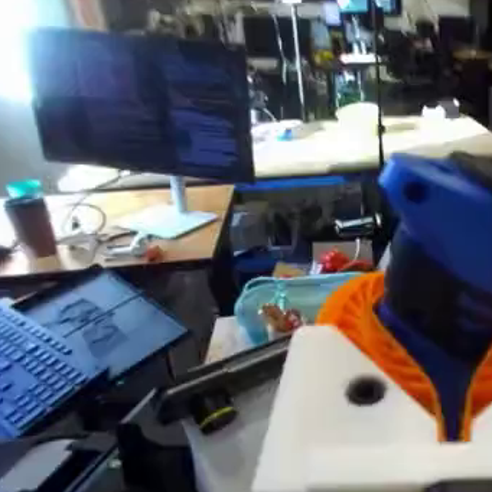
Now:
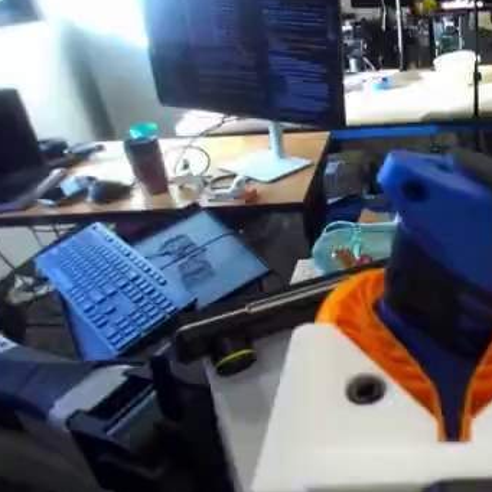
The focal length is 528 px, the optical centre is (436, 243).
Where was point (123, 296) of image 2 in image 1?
[20, 370]
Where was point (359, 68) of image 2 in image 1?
[260, 119]
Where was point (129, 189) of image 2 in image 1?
[8, 252]
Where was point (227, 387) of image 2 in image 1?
[206, 447]
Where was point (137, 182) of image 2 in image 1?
[19, 244]
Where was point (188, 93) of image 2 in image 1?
[79, 146]
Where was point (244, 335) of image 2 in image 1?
[224, 394]
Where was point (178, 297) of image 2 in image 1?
[87, 367]
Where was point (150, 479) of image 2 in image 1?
out of view
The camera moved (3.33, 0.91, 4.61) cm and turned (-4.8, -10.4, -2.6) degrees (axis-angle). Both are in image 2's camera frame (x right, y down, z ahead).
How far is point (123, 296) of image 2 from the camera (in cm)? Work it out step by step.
Same point in image 1: (20, 370)
Lens distortion: small
Without the rotation = (20, 370) rotated by (4.8, 10.4, 2.6) degrees = (158, 298)
Disparity in x = 158 - 123 = 35 px
Pixels from centre = 158 - 436 = -278 px
Depth = (focal length * move right - pixels from centre * move ahead) / disparity = (528 * 3.33 - (-278) * 4.61) / 35 = (1758.24 - (-1281.58)) / 35 = 3039.82 / 35 = 86.9 cm
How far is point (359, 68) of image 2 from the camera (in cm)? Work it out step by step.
Same point in image 1: (260, 119)
Lens distortion: small
Without the rotation = (260, 119) rotated by (4.8, 10.4, 2.6) degrees = (365, 72)
Disparity in x = 365 - 359 = 6 px, too small to triangulate
Estimated depth: about 310.8 cm
